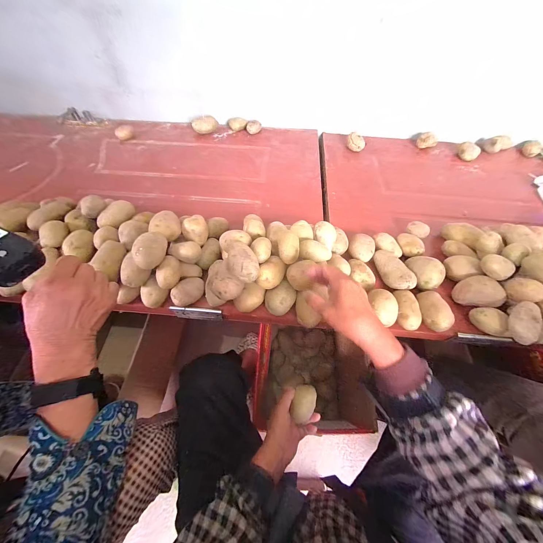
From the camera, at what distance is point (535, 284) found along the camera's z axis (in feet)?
1.385

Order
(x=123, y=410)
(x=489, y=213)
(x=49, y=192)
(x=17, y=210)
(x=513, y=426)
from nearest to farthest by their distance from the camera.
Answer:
(x=123, y=410)
(x=513, y=426)
(x=17, y=210)
(x=489, y=213)
(x=49, y=192)

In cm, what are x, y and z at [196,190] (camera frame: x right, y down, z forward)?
(-21.8, -23.7, 67.0)

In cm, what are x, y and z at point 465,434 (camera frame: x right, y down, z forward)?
(19.9, 16.8, 23.6)

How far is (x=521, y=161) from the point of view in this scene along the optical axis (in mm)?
799

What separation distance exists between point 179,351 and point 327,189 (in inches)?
26.38

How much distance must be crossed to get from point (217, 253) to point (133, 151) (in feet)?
1.800

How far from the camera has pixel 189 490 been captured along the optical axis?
0.342 meters

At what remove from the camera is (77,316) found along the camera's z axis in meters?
0.290

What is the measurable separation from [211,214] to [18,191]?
816mm

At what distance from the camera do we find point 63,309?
0.917ft

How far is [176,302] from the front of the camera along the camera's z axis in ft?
1.443

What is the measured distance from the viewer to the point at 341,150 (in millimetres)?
809

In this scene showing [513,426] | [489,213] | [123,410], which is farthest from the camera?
[489,213]

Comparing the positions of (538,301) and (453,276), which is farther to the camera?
(453,276)

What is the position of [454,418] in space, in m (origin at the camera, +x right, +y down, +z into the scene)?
(0.187, 0.151, 0.236)

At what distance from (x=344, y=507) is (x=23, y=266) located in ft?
1.675

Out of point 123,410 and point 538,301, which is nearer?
point 123,410

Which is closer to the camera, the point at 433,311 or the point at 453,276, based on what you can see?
the point at 433,311

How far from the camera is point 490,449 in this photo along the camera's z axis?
229 millimetres

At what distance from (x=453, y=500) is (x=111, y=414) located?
38.3 centimetres

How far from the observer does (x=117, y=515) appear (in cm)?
26.5

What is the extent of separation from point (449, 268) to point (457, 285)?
0.042 meters
